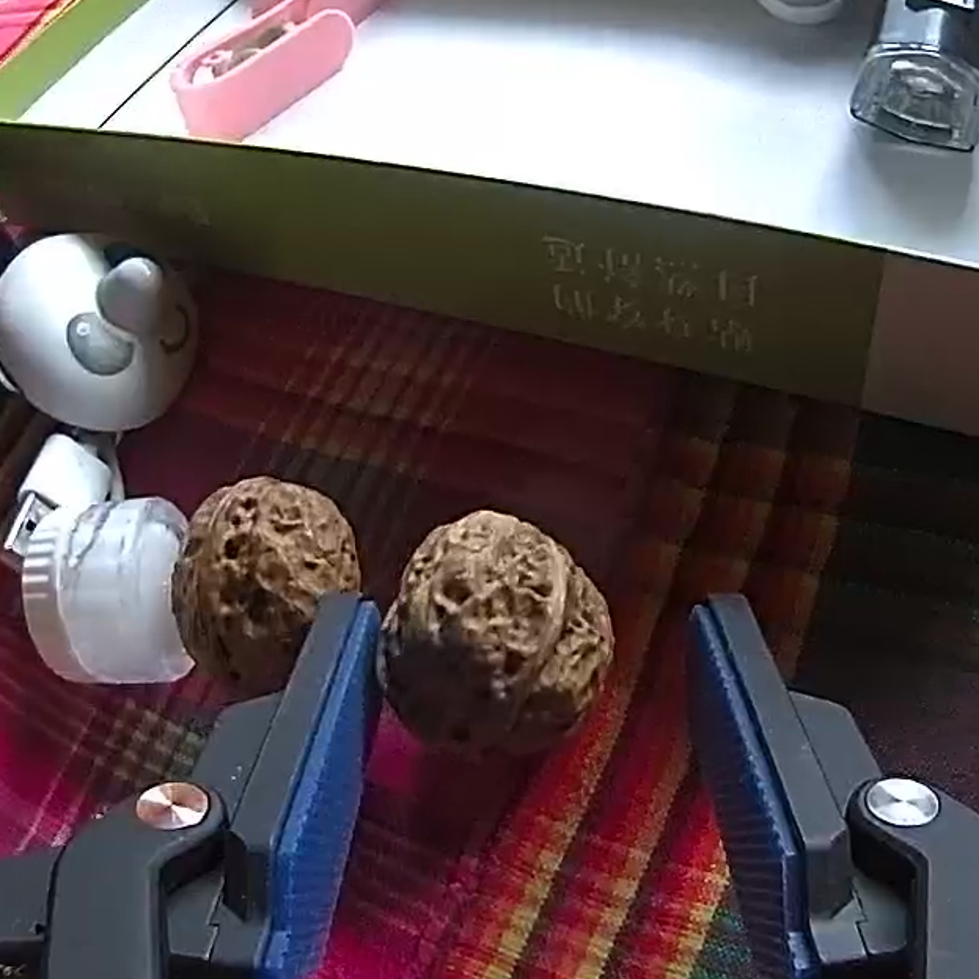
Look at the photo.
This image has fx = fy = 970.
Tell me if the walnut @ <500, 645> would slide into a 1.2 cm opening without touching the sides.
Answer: nope
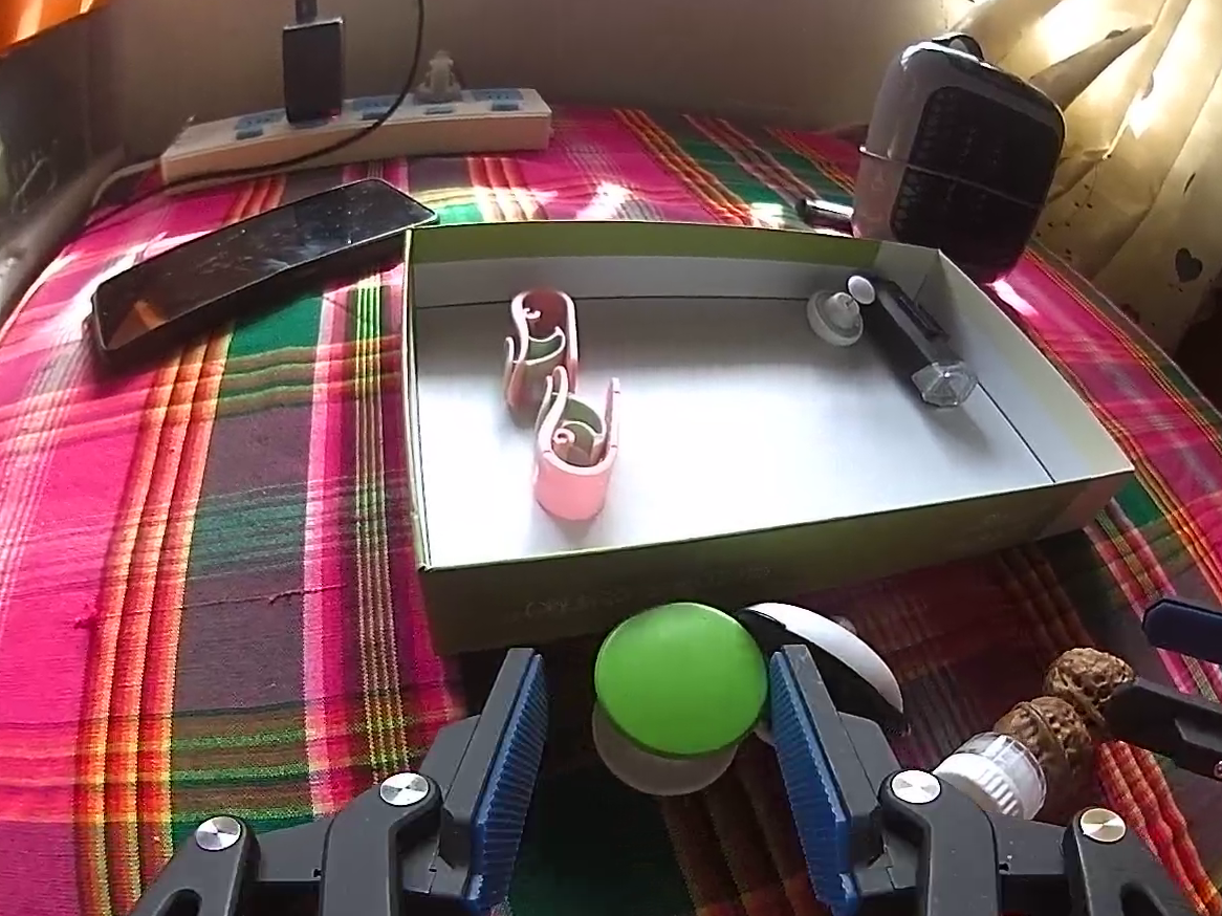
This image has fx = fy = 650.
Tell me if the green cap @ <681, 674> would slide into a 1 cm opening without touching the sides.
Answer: nope
